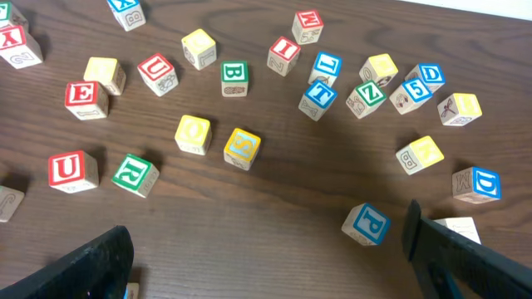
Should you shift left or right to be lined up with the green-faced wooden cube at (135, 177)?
Easy: left.
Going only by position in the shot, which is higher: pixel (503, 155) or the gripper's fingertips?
Pixel (503, 155) is higher in the shot.
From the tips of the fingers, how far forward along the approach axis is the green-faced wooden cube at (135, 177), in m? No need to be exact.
Something like 0.15 m.
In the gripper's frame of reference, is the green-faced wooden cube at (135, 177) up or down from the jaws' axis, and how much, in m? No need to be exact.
The gripper should go 0.06 m down.
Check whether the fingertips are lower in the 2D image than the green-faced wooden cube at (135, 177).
Yes.
